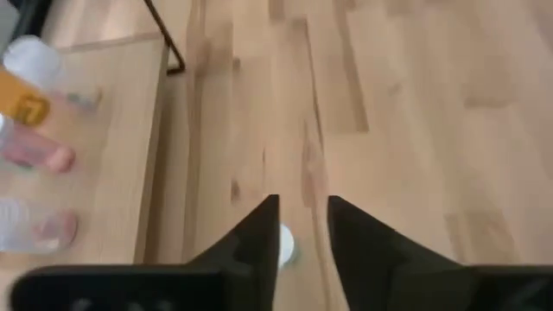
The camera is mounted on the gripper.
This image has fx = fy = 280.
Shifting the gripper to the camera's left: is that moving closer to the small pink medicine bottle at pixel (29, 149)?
Yes

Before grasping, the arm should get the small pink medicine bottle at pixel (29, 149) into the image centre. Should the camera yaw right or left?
Left

